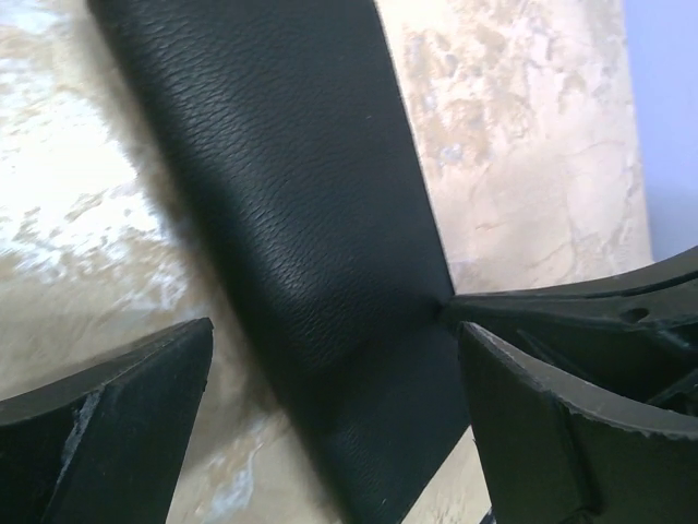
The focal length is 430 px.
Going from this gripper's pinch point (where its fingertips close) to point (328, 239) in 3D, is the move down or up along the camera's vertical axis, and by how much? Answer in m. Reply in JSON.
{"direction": "up", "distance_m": 0.034}

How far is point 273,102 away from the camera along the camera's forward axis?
0.499 ft

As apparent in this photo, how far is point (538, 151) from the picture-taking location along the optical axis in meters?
0.32

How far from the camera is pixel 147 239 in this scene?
13.9 centimetres

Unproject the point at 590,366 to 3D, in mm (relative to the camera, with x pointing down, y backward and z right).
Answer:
(39, -165, 92)

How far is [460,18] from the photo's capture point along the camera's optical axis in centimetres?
25.6

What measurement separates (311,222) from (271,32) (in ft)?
0.23

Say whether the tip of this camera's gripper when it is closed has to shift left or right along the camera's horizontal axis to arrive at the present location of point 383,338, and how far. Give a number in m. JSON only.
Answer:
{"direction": "right", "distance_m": 0.020}

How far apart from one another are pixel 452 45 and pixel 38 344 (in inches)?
9.81

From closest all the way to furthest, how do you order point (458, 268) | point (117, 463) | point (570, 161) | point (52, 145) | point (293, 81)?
point (117, 463)
point (52, 145)
point (293, 81)
point (458, 268)
point (570, 161)

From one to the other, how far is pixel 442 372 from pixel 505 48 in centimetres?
22.5

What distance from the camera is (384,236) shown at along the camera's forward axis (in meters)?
0.19

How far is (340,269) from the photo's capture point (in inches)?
6.72

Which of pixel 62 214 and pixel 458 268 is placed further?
pixel 458 268

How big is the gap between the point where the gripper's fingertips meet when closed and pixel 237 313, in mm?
37

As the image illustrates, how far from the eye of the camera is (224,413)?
0.16 meters

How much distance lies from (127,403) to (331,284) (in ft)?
0.29

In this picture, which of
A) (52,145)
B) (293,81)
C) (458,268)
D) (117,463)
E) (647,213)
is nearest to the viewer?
(117,463)

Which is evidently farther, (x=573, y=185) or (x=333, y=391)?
(x=573, y=185)

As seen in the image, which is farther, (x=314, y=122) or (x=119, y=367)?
(x=314, y=122)

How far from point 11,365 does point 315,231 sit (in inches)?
3.97

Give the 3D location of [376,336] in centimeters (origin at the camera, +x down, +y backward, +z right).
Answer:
(3.1, -18.4, 0.9)

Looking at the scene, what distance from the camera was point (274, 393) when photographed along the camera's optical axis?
0.548 ft

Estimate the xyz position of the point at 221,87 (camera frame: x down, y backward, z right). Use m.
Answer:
(-0.059, -0.140, -0.044)

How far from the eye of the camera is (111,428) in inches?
3.45

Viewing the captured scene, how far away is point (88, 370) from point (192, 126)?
0.08 metres

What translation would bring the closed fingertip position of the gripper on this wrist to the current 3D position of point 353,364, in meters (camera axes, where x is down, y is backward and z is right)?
(0.016, -0.027, 0.007)
